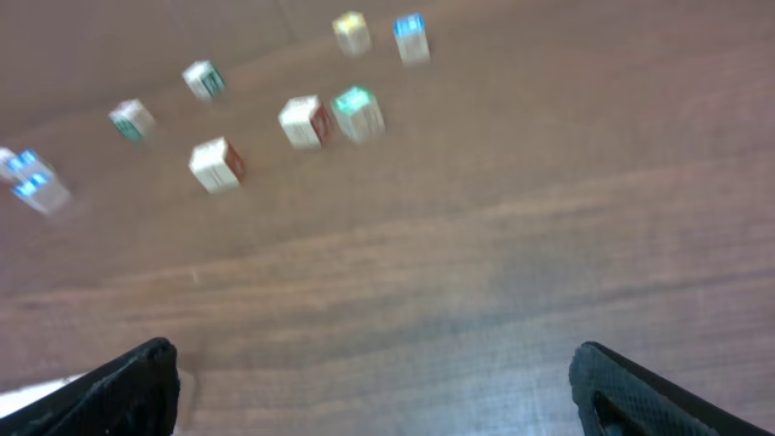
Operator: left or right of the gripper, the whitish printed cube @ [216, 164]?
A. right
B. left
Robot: B.
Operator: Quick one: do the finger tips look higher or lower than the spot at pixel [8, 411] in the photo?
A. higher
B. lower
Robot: A.
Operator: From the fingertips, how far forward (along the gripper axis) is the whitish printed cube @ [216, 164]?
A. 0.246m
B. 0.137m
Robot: A.
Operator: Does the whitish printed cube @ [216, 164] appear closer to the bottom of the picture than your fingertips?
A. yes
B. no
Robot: B.
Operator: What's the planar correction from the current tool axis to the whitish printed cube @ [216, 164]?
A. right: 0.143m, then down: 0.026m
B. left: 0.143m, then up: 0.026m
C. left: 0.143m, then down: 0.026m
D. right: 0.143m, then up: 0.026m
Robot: C.
